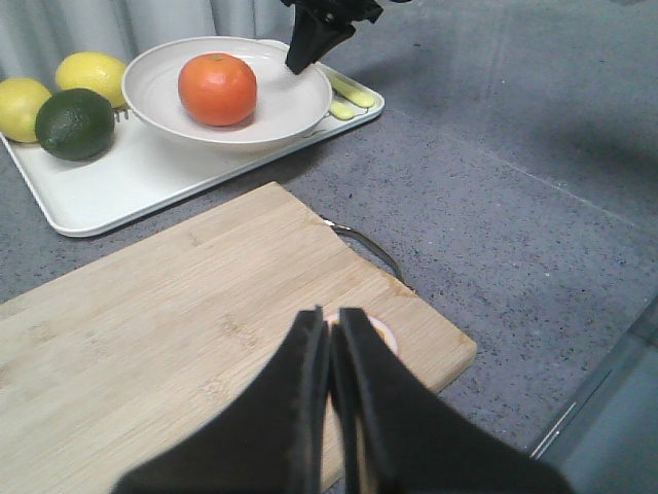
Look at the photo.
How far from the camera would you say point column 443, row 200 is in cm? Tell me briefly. The depth is 47.1 cm.
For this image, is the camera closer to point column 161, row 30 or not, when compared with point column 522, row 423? no
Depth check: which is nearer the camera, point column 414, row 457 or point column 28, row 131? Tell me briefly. It looks like point column 414, row 457 is nearer.
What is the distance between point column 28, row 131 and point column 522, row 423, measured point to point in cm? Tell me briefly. My estimate is 52.1 cm.
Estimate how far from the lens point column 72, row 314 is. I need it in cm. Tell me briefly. The camera is 35.4 cm from point column 72, row 314.
